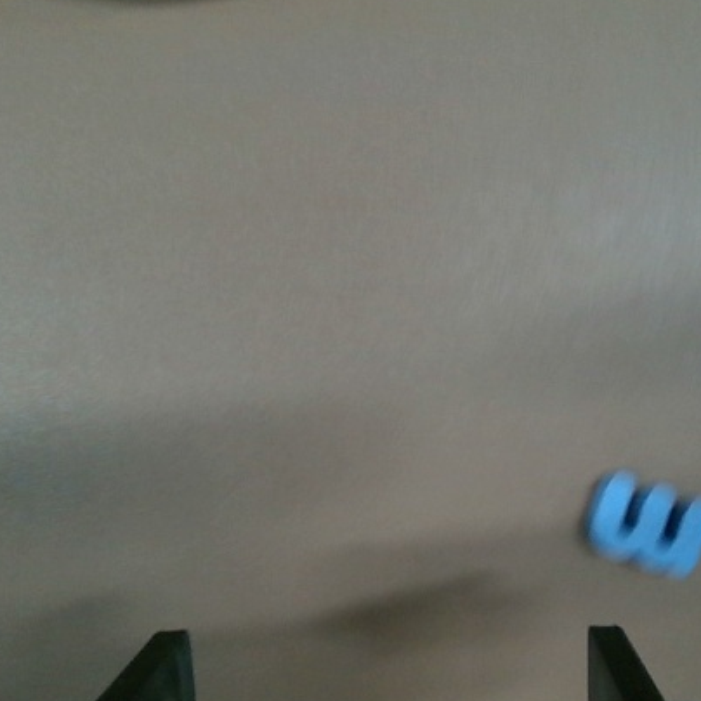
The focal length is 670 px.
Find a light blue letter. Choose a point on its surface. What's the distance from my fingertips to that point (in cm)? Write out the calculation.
Where the fingertips would meet: pixel (391, 637), depth: about 16.4 cm
Light blue letter: pixel (653, 524), depth: about 21.2 cm
Ahead = object depth - fingertip depth = 21.2 - 16.4 = 4.8 cm
Right of the fingertips: about 7.9 cm
Down from the fingertips: about -1.8 cm
Total distance = sqrt(ahead^2 + right^2 + down^2) = sqrt(4.8^2 + 7.9^2 + (-1.8)^2) = 9.4 cm
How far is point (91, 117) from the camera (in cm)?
19.9
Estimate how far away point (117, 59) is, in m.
0.199
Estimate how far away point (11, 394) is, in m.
0.203
